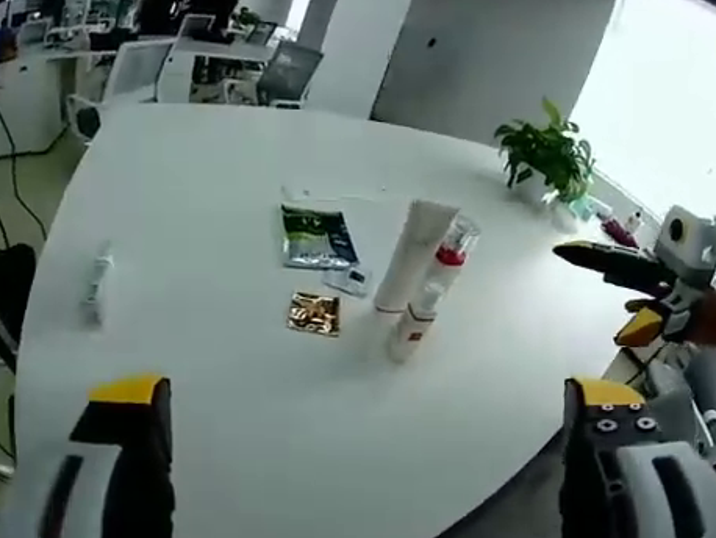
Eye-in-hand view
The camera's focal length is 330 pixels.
Looking at this photo, is the small white bottle at (407, 330) or the gold sachet at (315, 315) farther from where the picture was taken? the gold sachet
Find the distance between the white counter at (224, 437) and the camera. 0.268 m
Find the distance between the potted plant at (546, 152) and the camera. 0.909 m
distance from camera to the point at (121, 185)? 0.480 m
Would you say the dark green sachet at (318, 236) sits under 0.91 m away from the camera? True or false? true
I'd like the distance from the camera to the red collar at (446, 258). 0.374 m
Camera-to-point at (333, 68) range? 2.527 m
